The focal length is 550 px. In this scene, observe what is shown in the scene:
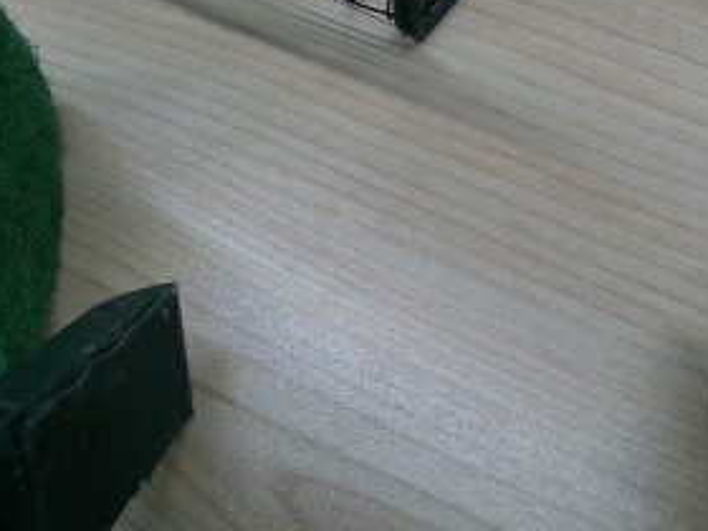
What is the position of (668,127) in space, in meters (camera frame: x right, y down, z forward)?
(0.071, -0.031, 0.117)

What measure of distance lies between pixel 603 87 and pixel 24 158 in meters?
0.12

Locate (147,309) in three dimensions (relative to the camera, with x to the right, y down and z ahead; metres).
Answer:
(-0.027, 0.006, 0.076)

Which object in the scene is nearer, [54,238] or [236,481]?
[236,481]

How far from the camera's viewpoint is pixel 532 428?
9.2 centimetres

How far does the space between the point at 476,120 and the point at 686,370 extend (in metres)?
0.07

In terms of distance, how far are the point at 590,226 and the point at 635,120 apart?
3.1cm

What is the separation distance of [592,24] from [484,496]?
4.56 inches

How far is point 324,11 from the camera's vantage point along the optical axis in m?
0.14

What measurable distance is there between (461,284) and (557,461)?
0.04m

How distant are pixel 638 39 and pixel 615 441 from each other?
0.10 m

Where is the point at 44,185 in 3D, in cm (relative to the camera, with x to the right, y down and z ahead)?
(-6.0, -1.6, 11.3)

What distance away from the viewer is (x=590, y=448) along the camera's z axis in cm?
8.9

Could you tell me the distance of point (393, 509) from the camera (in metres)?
0.09

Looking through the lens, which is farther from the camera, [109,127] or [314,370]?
[109,127]

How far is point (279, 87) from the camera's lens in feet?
0.43

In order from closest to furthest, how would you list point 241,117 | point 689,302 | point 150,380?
point 150,380
point 689,302
point 241,117

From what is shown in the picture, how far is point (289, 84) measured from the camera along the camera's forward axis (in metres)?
0.13

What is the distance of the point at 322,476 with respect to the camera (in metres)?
0.09

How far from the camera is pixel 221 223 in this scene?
4.57 inches

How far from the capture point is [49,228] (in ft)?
0.37

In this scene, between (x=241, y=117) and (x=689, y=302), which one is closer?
(x=689, y=302)

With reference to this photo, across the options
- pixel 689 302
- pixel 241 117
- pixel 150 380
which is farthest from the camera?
pixel 241 117
